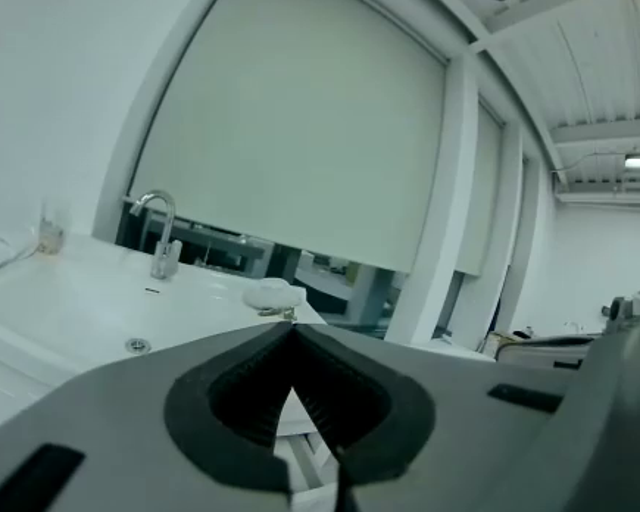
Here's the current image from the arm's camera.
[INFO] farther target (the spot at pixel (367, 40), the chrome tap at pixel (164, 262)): the spot at pixel (367, 40)
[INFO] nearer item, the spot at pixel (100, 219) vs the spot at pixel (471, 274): the spot at pixel (100, 219)
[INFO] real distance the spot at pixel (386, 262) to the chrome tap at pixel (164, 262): 110.0 cm
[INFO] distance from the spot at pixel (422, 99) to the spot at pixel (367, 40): 51.7 cm
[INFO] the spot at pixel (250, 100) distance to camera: 74.0 cm
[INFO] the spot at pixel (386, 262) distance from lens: 127.7 cm
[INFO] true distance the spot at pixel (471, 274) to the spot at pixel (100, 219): 243.6 cm
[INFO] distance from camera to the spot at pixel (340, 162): 99.6 cm
